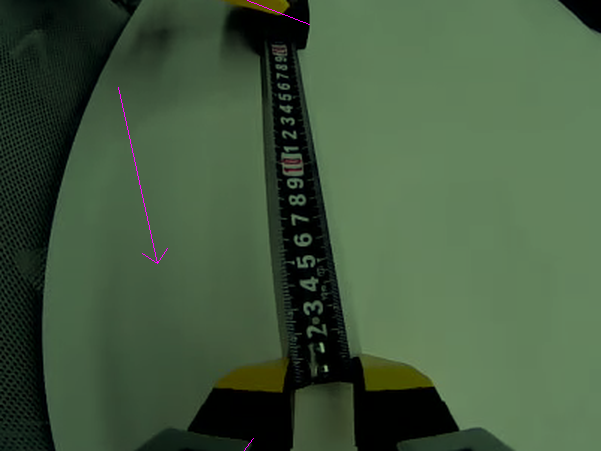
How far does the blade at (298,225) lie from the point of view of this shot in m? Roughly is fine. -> 0.14 m
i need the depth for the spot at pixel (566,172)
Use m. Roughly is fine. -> 0.16 m
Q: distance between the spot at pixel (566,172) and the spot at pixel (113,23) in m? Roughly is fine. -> 0.44 m
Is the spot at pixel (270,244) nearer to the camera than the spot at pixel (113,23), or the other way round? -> the spot at pixel (270,244)
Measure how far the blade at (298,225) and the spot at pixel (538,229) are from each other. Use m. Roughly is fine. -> 0.14 m
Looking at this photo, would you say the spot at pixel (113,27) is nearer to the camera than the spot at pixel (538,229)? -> no
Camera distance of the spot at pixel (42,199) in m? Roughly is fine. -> 0.18 m
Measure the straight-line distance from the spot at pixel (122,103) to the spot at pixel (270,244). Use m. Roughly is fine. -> 0.17 m
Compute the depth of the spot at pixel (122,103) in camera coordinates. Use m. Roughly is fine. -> 0.20 m
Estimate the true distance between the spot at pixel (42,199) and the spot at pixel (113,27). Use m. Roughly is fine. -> 0.20 m
